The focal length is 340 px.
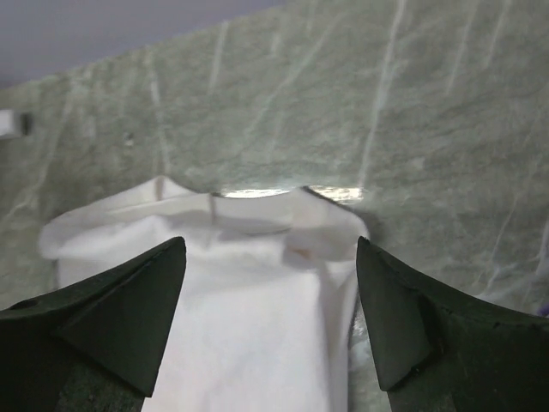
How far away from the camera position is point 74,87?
380 mm

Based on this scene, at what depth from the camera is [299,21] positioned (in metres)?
0.257

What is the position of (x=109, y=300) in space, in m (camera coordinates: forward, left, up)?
(0.084, 0.043, -0.024)

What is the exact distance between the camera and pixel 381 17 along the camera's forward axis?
23.1 cm

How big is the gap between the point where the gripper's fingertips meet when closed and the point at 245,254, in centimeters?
7.8

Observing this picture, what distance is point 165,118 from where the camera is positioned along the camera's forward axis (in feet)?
1.057

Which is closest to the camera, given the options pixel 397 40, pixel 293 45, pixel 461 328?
pixel 461 328

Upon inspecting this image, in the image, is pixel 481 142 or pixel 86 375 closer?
pixel 86 375

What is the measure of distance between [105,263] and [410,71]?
0.299 m

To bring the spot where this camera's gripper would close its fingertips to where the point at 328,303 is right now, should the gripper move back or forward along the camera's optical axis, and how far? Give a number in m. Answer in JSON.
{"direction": "forward", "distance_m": 0.081}

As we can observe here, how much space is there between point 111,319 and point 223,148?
223 mm

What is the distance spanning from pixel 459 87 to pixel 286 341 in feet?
0.689

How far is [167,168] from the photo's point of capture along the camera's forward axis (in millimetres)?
324

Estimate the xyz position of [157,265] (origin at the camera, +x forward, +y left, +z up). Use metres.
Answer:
(0.116, 0.043, -0.021)

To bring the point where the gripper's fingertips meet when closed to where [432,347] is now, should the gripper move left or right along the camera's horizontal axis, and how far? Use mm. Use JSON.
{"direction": "right", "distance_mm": 38}

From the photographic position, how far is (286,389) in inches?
9.70

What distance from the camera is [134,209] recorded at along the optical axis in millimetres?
344

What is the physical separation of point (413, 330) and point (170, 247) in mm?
90

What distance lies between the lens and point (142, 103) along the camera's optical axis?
1.095 feet

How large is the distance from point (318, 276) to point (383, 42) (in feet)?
0.547

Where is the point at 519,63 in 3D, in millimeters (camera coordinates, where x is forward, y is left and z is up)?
(199, -142, 84)

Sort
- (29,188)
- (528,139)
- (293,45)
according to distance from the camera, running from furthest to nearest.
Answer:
(29,188)
(293,45)
(528,139)

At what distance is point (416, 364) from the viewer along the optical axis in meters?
0.081

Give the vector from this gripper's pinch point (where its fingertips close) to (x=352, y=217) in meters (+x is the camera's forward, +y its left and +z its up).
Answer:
(0.098, -0.058, 0.009)

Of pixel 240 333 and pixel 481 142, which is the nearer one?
pixel 481 142

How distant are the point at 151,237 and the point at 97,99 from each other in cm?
18.8
